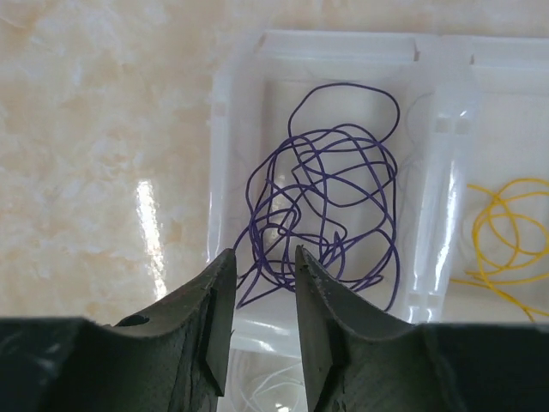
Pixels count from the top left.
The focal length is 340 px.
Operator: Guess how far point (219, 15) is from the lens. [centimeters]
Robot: Estimated at 24.2 cm.
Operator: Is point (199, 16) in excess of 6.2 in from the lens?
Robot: yes
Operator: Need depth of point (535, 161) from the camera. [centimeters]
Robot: Its depth is about 22.2 cm.
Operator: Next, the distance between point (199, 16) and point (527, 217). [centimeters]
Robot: Best guess: 27.2 cm.
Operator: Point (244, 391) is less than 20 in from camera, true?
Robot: yes
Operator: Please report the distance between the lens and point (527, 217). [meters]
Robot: Approximately 0.227 m.
